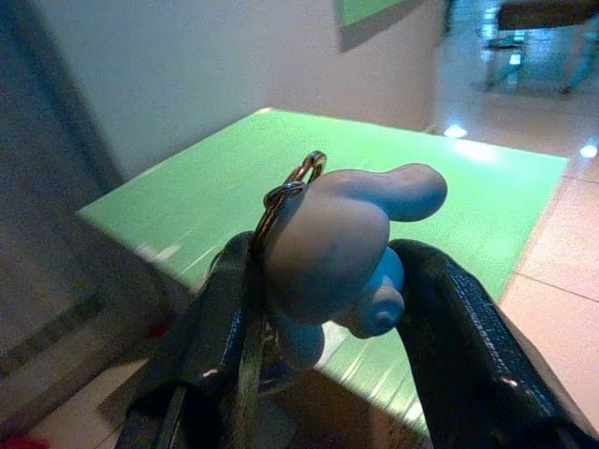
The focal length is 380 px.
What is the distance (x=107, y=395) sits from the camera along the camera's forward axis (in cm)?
89.8

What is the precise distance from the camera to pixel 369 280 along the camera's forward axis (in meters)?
0.08

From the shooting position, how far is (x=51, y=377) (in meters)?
0.83

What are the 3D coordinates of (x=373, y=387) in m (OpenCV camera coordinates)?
(0.058, 0.137, 0.311)

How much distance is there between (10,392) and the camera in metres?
0.79

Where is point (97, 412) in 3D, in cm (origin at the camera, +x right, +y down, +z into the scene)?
(-47.1, 44.1, 86.8)

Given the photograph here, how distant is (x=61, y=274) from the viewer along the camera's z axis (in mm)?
800

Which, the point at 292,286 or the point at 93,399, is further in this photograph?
the point at 93,399

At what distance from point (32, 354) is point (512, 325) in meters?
0.98

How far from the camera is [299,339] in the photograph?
3.53 inches

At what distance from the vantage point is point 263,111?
862mm

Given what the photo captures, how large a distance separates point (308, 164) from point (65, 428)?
104.7 cm

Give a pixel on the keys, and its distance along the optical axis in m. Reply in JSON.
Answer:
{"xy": [333, 253], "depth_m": 0.075}

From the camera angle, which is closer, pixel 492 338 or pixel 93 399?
pixel 492 338

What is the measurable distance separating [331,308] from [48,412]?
3.435ft

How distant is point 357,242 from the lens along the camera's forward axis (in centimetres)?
7.6

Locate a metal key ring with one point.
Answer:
(292, 187)

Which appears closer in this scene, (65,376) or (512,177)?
(512,177)

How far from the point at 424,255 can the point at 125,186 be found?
0.70 metres
